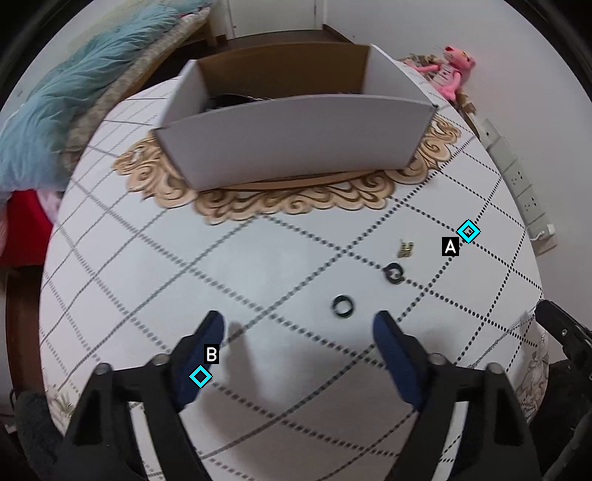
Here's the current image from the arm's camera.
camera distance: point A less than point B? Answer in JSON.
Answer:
{"result": false}
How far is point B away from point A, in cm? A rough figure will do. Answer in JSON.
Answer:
{"result_cm": 20}
